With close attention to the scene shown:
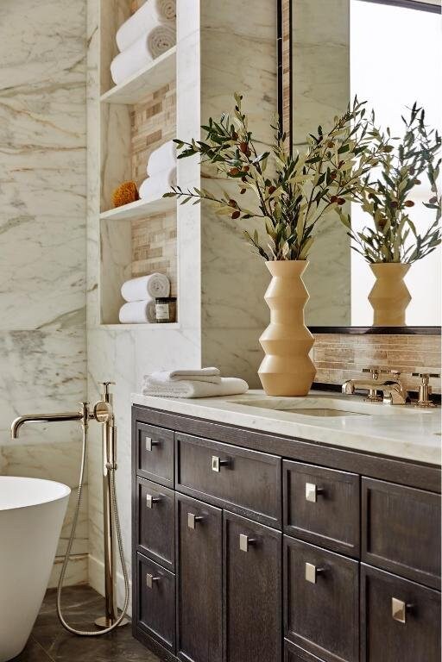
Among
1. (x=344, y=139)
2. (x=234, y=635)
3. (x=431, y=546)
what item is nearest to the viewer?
(x=431, y=546)

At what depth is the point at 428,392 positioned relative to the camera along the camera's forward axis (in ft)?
7.28

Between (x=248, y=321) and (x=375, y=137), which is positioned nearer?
(x=375, y=137)

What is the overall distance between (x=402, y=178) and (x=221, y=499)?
1.04 m

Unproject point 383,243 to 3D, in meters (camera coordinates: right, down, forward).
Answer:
(0.48, -0.26, 2.49)

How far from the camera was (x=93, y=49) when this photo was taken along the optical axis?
383 cm

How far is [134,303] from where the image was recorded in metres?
3.46

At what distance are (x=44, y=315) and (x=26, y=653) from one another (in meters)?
1.47

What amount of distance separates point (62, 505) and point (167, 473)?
2.06ft

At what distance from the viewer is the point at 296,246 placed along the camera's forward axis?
2523mm

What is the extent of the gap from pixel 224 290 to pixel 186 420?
66cm

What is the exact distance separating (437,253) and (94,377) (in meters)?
2.00

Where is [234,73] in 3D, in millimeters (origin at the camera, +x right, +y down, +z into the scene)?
(47, -897, 2936)

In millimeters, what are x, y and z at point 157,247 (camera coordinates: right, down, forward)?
(-269, -354, 3582)

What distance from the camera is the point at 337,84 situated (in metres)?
2.70

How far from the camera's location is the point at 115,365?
362 centimetres

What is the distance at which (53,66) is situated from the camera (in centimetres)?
386

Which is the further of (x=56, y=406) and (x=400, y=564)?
(x=56, y=406)

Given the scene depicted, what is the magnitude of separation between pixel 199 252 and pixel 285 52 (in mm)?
784

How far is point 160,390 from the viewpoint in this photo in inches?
103

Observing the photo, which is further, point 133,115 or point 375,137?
point 133,115

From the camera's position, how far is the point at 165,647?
2562mm

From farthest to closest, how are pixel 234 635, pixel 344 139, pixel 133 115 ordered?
pixel 133 115 → pixel 344 139 → pixel 234 635
